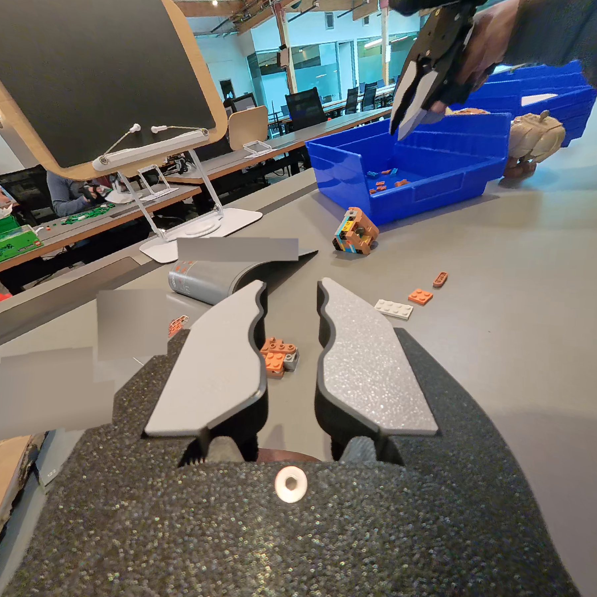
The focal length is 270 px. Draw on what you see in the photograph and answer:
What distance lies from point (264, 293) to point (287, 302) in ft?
0.58

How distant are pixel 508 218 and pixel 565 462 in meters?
0.31

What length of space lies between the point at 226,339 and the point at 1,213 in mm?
2163

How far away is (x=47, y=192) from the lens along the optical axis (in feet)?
8.78

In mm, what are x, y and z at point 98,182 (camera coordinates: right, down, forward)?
(-1384, -796, 1829)

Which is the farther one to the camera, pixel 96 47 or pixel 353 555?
pixel 96 47

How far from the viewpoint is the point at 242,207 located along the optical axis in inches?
25.44

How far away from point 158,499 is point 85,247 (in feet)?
6.25

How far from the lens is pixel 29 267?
1340 millimetres

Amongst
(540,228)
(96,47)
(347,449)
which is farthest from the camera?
(96,47)

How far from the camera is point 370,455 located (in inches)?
2.25

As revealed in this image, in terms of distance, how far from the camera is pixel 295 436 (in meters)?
0.17

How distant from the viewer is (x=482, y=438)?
0.06m

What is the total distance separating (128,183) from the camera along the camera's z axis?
489 millimetres

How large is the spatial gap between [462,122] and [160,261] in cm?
53.6

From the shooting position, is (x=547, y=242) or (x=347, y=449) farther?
(x=547, y=242)

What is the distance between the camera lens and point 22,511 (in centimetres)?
16.8

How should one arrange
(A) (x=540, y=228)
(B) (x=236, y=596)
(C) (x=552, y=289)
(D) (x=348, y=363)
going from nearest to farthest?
(B) (x=236, y=596) < (D) (x=348, y=363) < (C) (x=552, y=289) < (A) (x=540, y=228)

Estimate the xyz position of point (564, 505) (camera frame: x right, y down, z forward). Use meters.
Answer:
(0.124, 0.097, 0.126)

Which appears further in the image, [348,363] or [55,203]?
[55,203]

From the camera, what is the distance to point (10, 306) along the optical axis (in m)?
0.44

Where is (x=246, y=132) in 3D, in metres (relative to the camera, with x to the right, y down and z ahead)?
(-0.377, -1.193, 1.939)

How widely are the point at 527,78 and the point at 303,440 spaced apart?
3.428 ft
